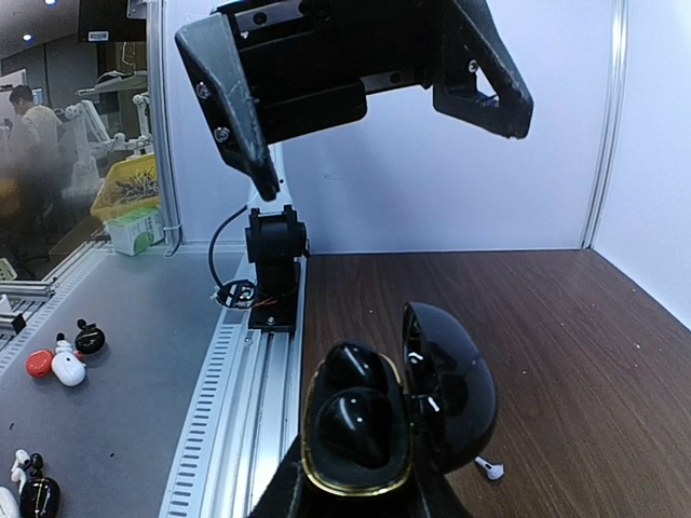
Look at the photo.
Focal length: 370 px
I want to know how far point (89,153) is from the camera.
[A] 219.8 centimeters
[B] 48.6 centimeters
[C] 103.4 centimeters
[C] 103.4 centimeters
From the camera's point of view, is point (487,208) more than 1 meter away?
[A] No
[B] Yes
[A] No
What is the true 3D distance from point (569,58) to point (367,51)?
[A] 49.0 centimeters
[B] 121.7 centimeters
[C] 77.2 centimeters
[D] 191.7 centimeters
[C] 77.2 centimeters
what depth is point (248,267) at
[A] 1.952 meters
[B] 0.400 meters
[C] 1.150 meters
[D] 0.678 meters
[D] 0.678 meters
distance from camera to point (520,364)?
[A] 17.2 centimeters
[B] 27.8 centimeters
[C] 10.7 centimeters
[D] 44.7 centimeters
[D] 44.7 centimeters
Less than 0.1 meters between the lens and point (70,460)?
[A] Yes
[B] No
[B] No
